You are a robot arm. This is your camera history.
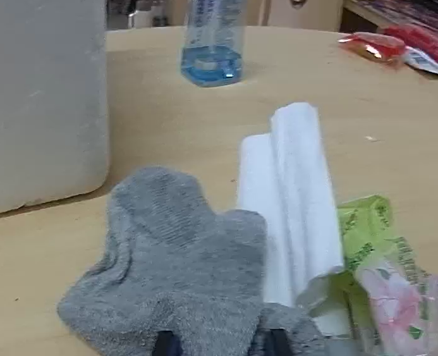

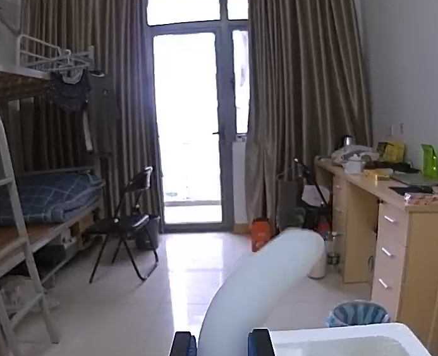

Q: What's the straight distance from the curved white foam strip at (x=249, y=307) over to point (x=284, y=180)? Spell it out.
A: three hundred fourteen centimetres
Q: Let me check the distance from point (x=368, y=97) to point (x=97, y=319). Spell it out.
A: two hundred ninety-five centimetres
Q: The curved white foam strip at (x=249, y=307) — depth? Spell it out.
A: thirteen centimetres
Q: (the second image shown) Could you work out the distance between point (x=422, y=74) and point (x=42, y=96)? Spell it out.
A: three hundred fourteen centimetres
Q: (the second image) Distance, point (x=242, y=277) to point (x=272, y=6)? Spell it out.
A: three hundred sixty-six centimetres
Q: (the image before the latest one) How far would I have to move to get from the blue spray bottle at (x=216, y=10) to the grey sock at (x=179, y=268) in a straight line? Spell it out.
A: twenty centimetres
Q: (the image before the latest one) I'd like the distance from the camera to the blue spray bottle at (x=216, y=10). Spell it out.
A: twenty-seven centimetres
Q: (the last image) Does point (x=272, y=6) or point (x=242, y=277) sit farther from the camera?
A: point (x=272, y=6)
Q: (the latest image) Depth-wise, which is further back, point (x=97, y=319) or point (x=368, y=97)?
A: point (x=368, y=97)
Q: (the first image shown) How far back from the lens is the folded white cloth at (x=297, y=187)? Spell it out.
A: sixteen centimetres
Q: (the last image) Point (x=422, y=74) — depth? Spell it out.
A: two hundred thirty-three centimetres
